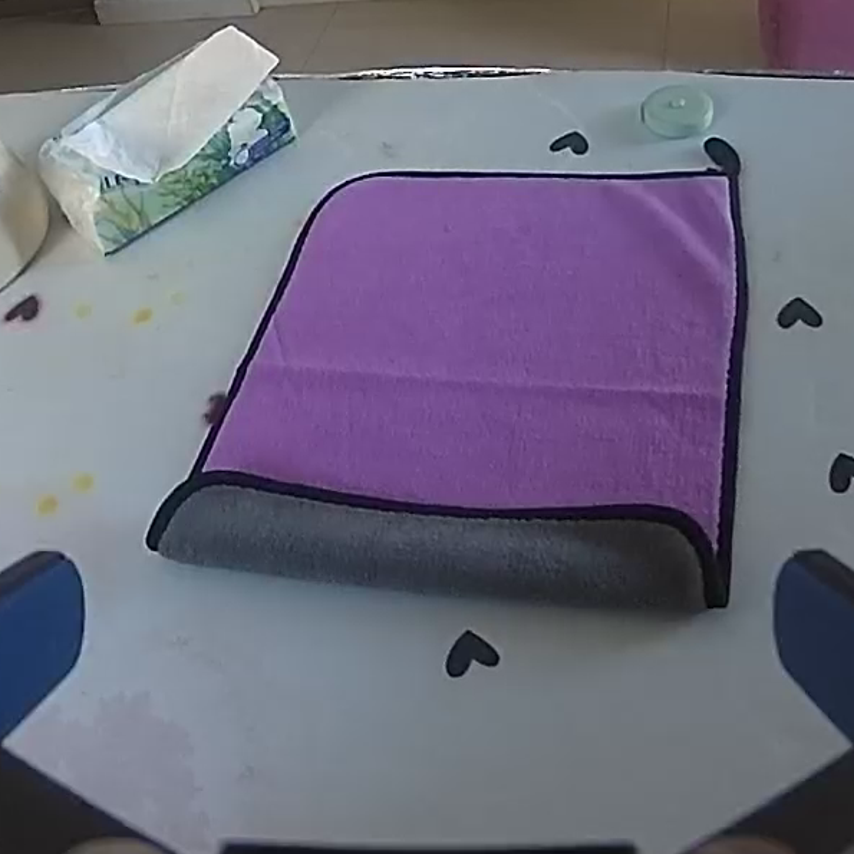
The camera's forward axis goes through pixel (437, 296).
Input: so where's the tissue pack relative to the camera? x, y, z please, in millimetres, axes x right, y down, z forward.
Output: (-174, -126, 746)
